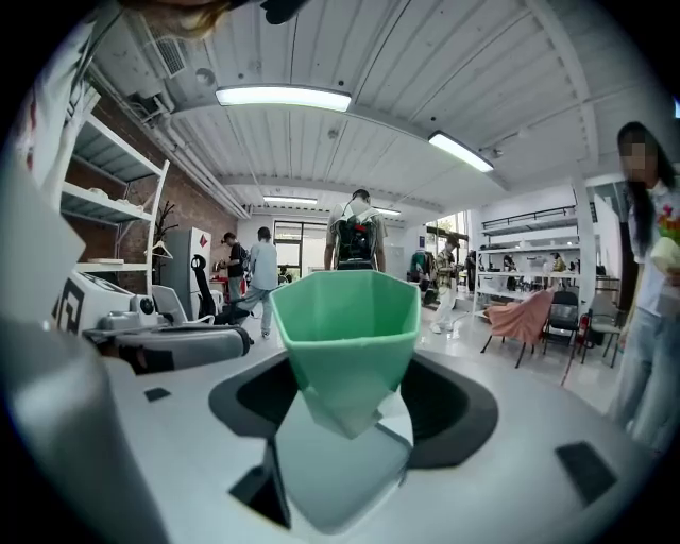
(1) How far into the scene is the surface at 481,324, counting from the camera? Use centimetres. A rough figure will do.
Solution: Approximately 256 centimetres.
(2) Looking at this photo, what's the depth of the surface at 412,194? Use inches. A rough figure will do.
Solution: Close to 146 inches.
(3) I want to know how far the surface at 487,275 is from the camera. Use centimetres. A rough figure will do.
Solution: Roughly 262 centimetres from the viewpoint.
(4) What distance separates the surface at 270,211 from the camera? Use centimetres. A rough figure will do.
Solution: Roughly 464 centimetres.
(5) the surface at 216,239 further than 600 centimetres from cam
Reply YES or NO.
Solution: NO
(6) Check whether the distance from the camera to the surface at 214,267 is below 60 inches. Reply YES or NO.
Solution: NO
